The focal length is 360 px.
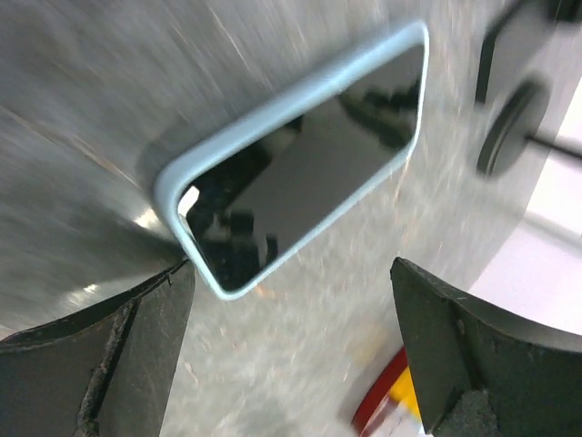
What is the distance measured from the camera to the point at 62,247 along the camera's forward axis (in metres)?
0.111

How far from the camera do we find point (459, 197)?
0.398m

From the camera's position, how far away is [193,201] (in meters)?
0.126

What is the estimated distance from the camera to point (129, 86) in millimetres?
101

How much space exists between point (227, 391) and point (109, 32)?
22.6cm

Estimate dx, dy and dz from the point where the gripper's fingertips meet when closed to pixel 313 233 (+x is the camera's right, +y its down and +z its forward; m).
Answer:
(0.011, -0.011, 0.049)

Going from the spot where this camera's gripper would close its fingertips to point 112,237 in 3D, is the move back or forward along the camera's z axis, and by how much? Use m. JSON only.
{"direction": "back", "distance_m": 0.027}

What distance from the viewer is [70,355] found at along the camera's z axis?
0.068 m

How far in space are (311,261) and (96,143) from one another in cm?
15.4

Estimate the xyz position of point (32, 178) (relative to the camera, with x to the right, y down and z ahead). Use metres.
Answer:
(-0.072, -0.011, 0.096)

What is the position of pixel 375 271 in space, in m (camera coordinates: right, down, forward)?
(0.072, 0.048, 0.327)

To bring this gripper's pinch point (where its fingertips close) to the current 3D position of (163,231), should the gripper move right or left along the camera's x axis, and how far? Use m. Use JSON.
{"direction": "left", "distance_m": 0.049}

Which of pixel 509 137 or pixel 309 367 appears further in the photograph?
pixel 509 137

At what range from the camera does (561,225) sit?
0.873 meters

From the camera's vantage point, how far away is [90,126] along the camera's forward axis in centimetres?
9.9

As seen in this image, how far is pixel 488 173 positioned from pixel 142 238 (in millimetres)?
377

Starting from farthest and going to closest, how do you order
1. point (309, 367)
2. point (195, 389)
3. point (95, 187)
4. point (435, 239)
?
point (435, 239) > point (309, 367) > point (195, 389) > point (95, 187)

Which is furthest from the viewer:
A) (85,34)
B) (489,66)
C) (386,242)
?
(386,242)

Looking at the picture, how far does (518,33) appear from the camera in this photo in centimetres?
26.9

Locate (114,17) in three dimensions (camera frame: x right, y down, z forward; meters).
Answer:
(-0.047, -0.052, 0.090)

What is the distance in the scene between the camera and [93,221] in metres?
0.114

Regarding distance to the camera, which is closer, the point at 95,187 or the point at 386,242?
the point at 95,187

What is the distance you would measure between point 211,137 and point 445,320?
0.318ft

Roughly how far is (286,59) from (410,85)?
0.270ft

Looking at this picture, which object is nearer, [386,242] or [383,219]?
[383,219]

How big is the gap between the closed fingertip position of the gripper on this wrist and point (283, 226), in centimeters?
2.8

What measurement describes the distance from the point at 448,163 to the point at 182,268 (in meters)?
0.267
